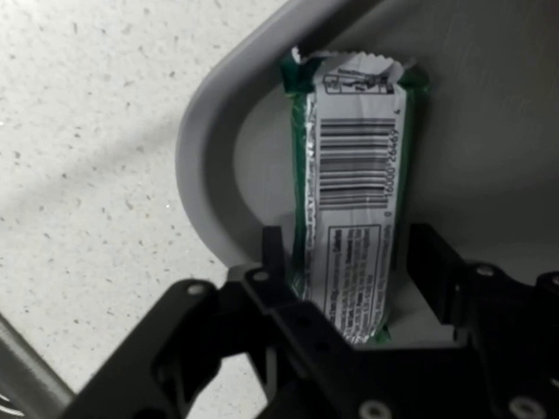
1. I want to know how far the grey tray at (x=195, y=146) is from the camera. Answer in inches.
It's about 6.2in away.
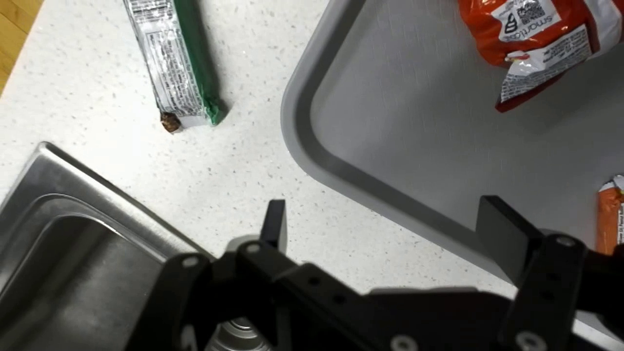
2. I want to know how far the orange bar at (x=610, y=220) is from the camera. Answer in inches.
It's about 10.4in away.
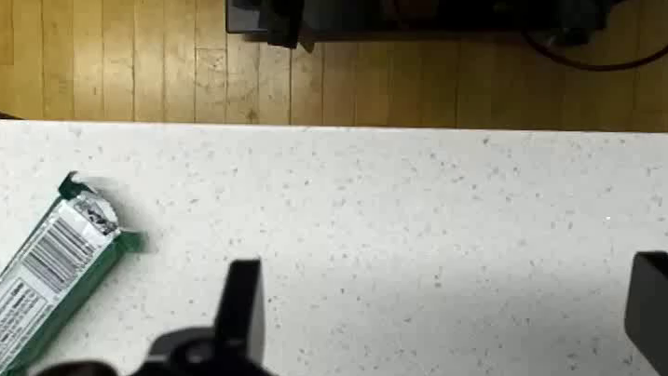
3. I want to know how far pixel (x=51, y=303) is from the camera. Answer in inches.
It's about 13.4in away.
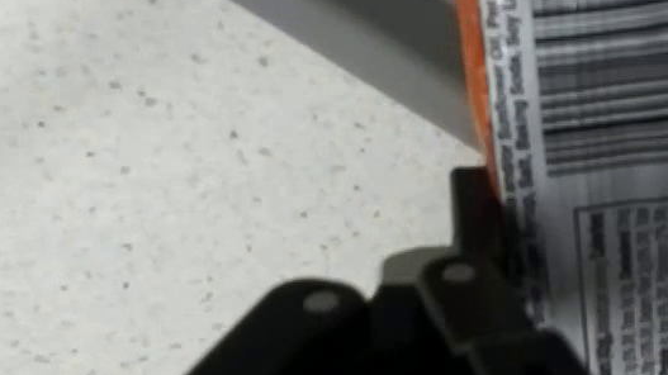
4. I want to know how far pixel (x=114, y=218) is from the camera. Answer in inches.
It's about 9.6in away.
